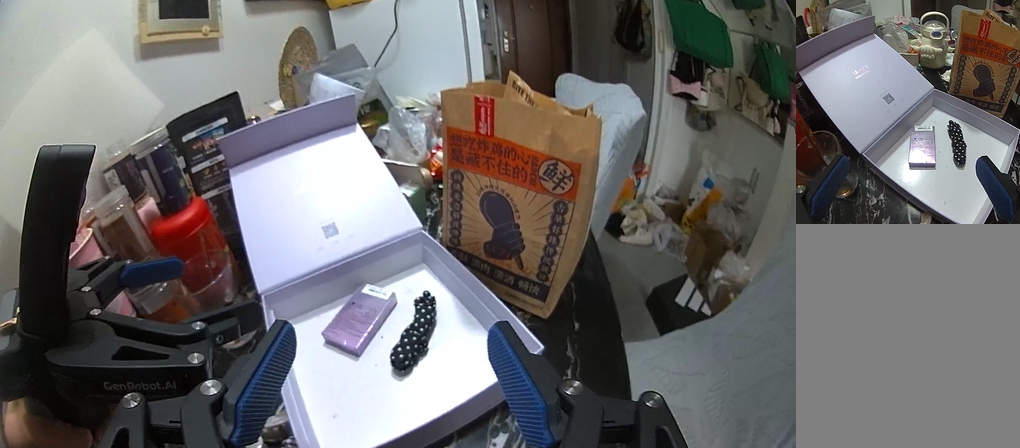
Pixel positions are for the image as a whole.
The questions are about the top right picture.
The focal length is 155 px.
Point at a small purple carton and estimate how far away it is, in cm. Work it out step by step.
Pixel: (922, 147)
Opposite edges: (909, 147), (935, 147)
Apparent size = 935 - 909 = 26 px
Actual size: about 5.0 cm
Depth = focal length * actual size / apparent size = 155 * 5.0 / 26 = 29.8 cm
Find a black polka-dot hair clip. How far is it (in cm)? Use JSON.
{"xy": [956, 144], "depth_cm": 29.0}
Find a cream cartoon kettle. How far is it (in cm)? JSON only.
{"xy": [934, 41], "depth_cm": 44.7}
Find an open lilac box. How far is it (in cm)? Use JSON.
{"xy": [962, 197], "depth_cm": 23.4}
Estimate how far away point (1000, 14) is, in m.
1.440
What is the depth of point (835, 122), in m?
0.250
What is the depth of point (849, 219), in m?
0.210
